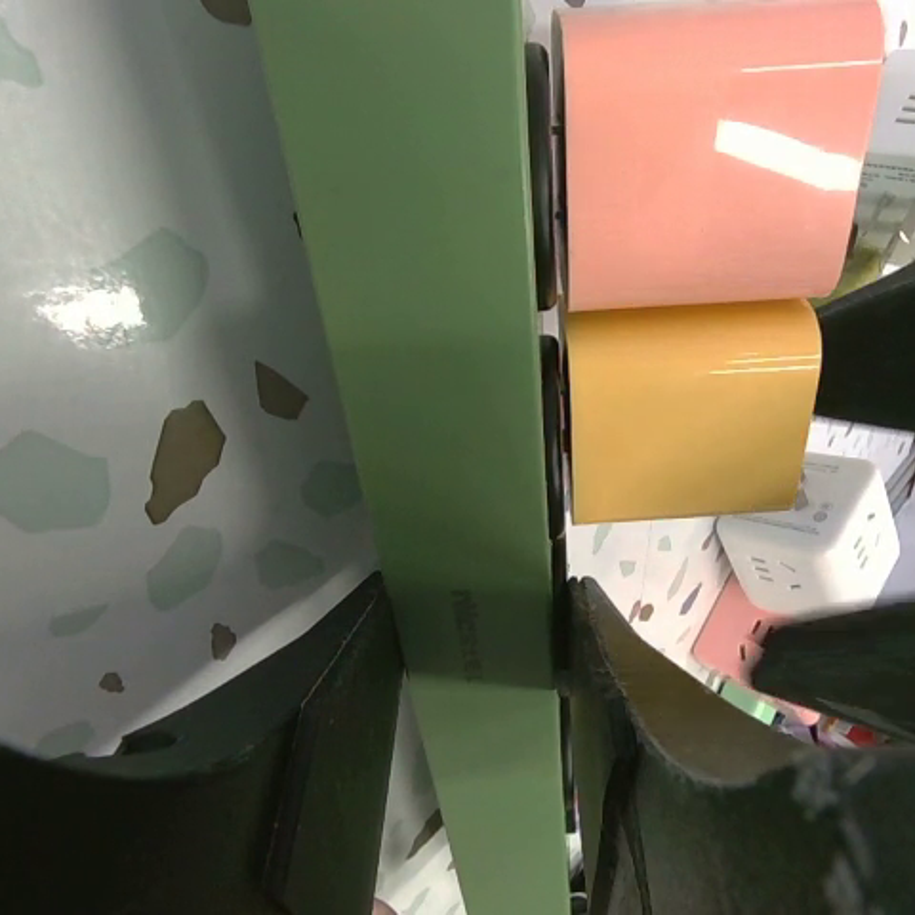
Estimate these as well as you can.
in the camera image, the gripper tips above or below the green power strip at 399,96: below
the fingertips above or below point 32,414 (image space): below
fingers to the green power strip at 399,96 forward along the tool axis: 0.6 centimetres
